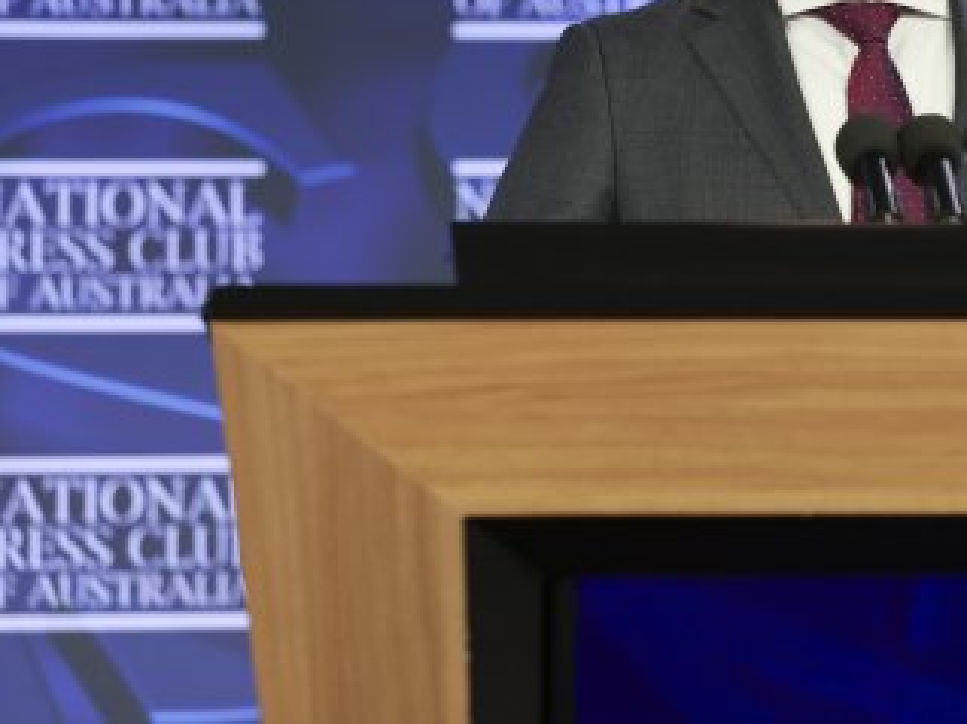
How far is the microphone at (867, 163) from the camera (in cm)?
600.2
